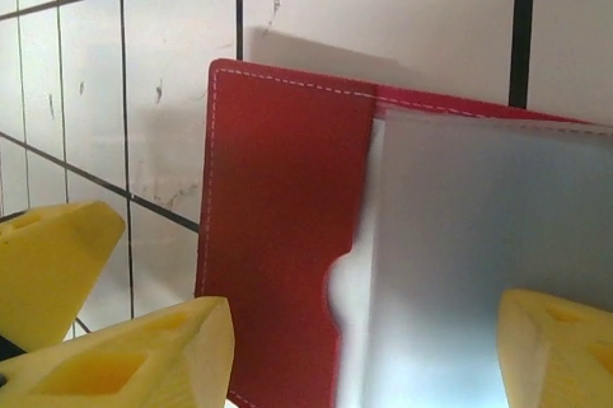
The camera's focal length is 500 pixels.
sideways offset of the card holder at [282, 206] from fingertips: Left: 2.1 cm.
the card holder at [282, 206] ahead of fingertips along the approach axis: 4.8 cm.
